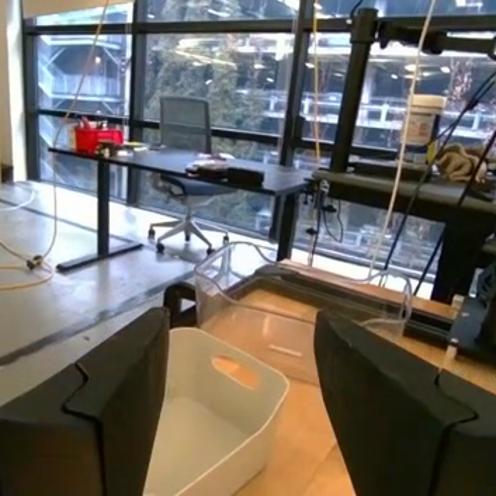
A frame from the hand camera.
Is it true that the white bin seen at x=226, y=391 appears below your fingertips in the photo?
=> yes
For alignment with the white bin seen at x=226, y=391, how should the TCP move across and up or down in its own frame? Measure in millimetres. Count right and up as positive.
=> 18, -234
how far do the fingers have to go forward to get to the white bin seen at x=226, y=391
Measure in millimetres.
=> 283
